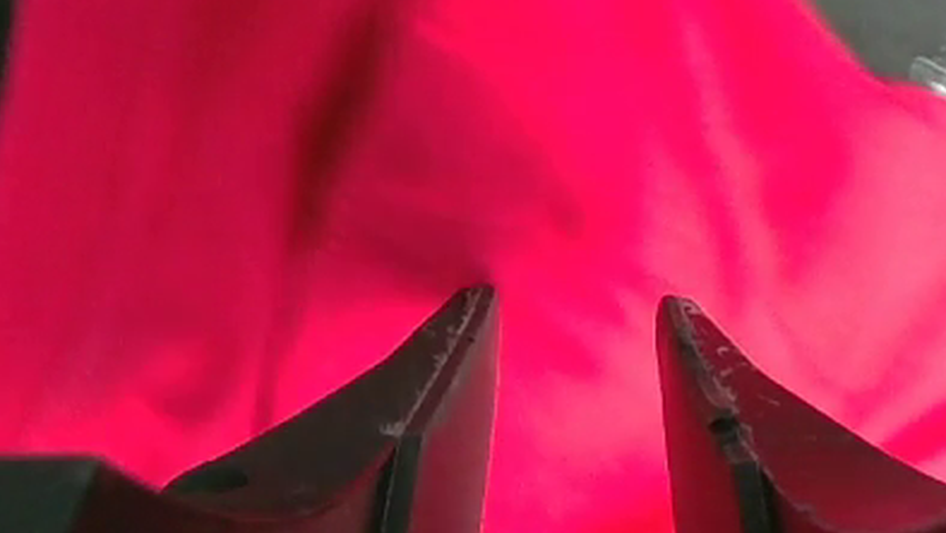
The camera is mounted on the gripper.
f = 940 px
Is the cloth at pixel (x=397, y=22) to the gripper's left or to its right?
left
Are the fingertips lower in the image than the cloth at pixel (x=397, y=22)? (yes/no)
Yes
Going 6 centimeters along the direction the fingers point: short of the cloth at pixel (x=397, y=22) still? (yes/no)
No
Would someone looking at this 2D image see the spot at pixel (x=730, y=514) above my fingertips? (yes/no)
No
